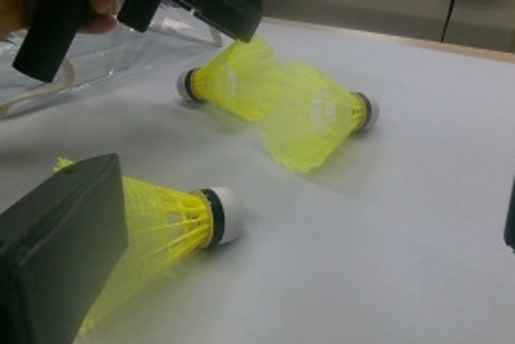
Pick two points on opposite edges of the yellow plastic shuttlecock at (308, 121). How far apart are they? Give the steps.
Real size: about 5.9 cm
Opposite edges: (286, 164), (332, 79)
Apparent size = sqrt((332 - 286)^2 + (164 - 79)^2) = 97 px
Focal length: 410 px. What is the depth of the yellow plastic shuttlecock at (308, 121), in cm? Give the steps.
Distance = focal length * real size / apparent size = 410 * 5.9 / 97 = 24.9 cm
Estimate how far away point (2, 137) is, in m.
0.298
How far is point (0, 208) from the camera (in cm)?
22.5
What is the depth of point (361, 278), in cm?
17.6
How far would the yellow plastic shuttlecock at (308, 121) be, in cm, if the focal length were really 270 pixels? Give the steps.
Distance = focal length * real size / apparent size = 270 * 5.9 / 97 = 16.4 cm
